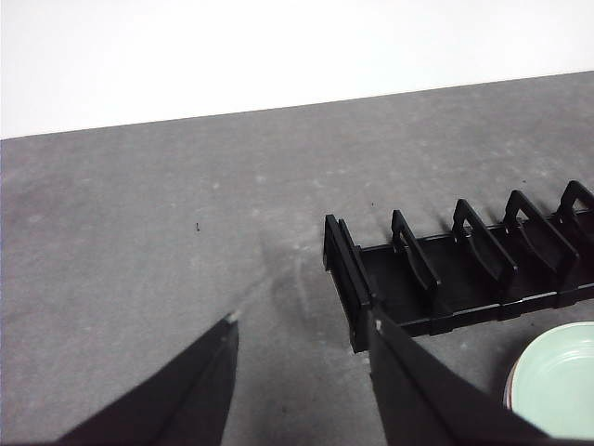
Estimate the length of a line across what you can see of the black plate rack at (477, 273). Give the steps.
Physical span ≈ 12.8 cm
Opposite edges: (455, 206), (472, 323)
Span in pixels = √((472 - 455)² + (323 - 206)²) = 118 px
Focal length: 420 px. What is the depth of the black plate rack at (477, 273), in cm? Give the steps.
Distance = focal length × physical span / span in pixels = 420 × 12.8 / 118 = 45.6 cm
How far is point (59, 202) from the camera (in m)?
0.587
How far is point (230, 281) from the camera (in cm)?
48.3
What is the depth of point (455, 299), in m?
0.446
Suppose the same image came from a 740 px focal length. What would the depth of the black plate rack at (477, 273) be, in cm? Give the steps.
Distance = focal length × physical span / span in pixels = 740 × 12.8 / 118 = 80.3 cm
